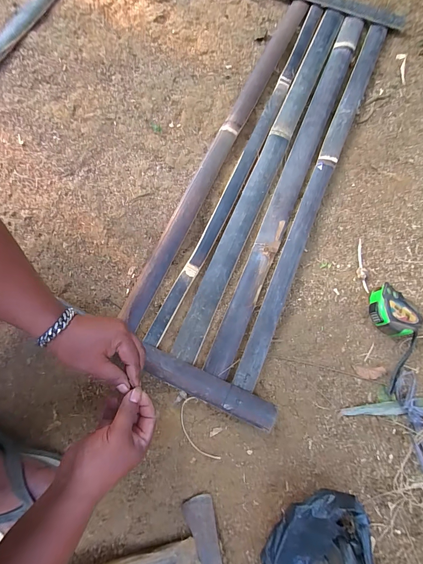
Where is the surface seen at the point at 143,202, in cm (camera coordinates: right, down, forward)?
(-13.3, -15.4, 53.7)

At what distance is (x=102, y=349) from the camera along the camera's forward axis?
349 mm

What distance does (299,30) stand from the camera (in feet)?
2.02

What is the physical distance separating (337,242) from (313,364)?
229mm

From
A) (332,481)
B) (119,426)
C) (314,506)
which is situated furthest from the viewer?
(332,481)

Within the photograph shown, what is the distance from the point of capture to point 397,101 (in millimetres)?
581

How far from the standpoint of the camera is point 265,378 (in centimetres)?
46.2

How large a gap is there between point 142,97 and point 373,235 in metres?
0.55

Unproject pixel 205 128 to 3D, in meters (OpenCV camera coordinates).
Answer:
(-0.012, -0.322, 0.580)

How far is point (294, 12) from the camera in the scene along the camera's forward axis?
0.63 meters

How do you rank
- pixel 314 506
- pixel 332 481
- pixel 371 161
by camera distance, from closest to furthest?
pixel 314 506 < pixel 332 481 < pixel 371 161

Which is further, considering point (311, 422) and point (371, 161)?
point (371, 161)

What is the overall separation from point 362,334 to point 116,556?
515mm

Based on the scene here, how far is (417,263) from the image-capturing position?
0.50 meters

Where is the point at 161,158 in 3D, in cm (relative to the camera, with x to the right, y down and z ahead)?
(-10.0, -24.7, 55.6)

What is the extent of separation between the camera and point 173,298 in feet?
1.58

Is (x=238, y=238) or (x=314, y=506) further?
(x=238, y=238)

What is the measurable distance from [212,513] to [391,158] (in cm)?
70.9

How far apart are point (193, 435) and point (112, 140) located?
1.895 feet

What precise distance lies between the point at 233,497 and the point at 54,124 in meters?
0.76

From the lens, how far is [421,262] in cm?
50.1

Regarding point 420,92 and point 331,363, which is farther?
point 420,92

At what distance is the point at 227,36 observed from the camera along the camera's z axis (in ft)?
2.08
